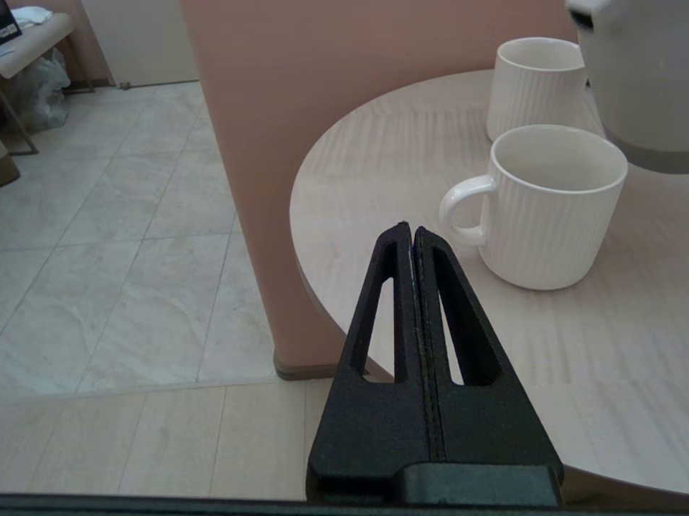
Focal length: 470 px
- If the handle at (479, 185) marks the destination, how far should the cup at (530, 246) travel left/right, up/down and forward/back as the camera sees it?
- 0.035 meters left, then 0.042 meters up, then 0.000 meters forward.
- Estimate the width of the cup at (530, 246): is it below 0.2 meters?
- Yes.
